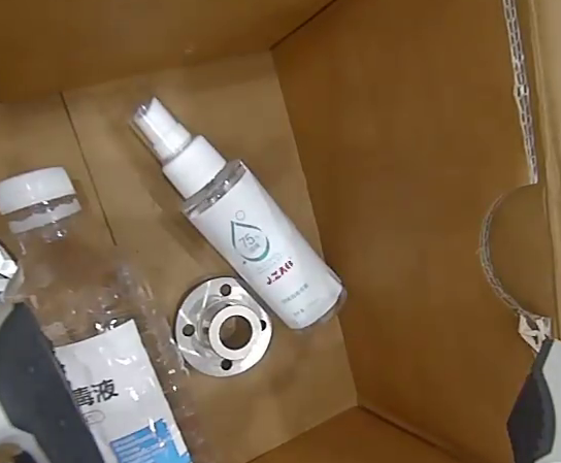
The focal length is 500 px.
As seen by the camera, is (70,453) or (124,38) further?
(124,38)

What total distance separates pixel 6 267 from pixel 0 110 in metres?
0.068

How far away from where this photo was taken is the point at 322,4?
236 millimetres

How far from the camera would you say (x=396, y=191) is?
0.237 metres

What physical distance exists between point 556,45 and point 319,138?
0.420 feet

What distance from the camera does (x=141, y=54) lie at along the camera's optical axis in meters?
0.225

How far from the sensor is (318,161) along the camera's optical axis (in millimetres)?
281

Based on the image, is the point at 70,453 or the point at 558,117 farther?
the point at 558,117

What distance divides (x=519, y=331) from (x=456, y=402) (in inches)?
2.35

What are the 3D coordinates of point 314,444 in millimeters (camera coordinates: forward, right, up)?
(274, 20, -125)

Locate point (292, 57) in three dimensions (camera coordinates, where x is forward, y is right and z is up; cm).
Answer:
(27.4, 0.6, 8.9)

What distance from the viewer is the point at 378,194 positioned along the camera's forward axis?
246mm

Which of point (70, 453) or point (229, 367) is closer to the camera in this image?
point (70, 453)

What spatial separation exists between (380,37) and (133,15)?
0.329ft

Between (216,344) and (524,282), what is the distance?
15.0 centimetres

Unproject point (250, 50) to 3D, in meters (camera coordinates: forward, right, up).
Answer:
(0.274, -0.016, 0.093)

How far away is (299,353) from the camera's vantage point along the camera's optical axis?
0.942 feet

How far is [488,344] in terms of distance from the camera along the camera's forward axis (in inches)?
8.29

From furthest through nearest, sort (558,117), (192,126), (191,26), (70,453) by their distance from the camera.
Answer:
(192,126)
(191,26)
(558,117)
(70,453)

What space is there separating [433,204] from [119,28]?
0.463 ft

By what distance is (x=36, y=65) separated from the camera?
0.198 m

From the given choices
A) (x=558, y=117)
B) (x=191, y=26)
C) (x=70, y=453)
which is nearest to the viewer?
(x=70, y=453)

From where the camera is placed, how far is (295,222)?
293mm
